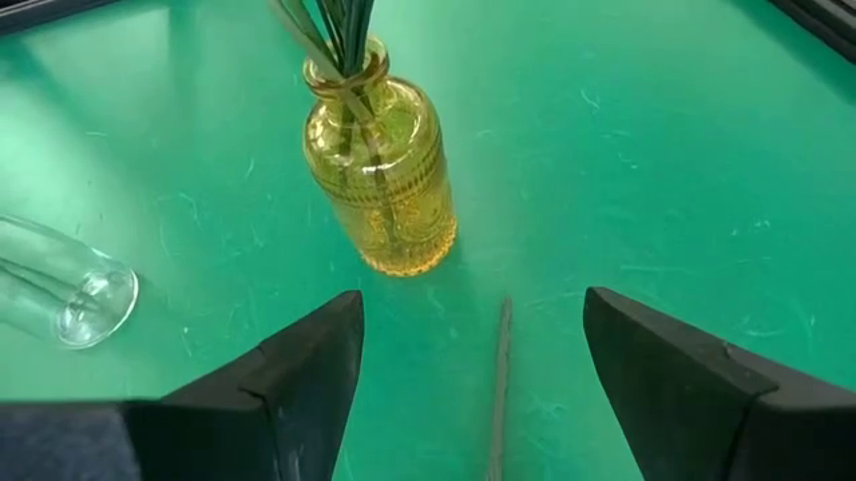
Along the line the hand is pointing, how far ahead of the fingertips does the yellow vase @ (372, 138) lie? around 8.2 cm
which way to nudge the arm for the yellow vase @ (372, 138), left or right left
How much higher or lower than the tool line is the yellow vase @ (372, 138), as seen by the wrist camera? up: 3.2 cm
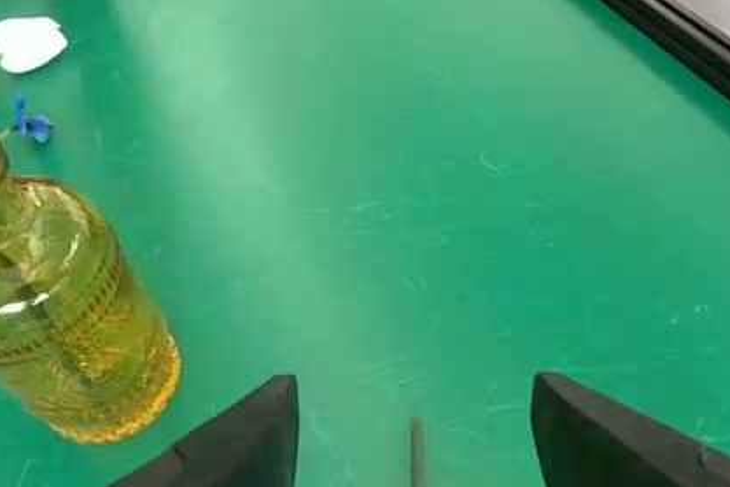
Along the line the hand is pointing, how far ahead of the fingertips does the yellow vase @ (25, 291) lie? around 6.4 cm
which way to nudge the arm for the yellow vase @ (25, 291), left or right left
